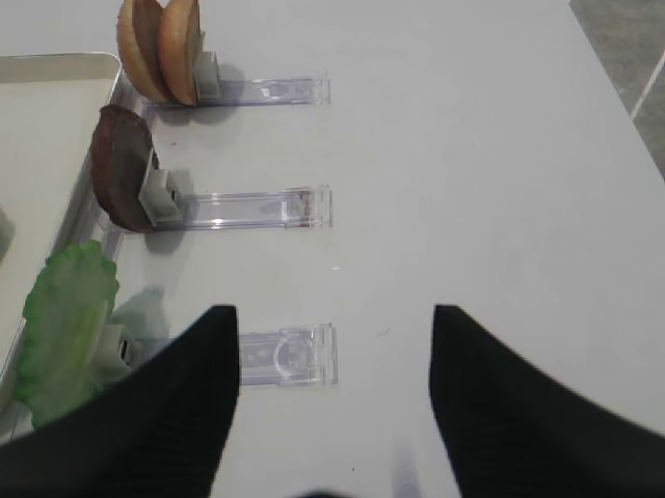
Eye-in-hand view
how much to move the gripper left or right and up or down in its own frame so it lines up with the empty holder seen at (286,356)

left 1.1 inches / down 4.3 inches

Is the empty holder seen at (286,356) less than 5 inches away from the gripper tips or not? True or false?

false

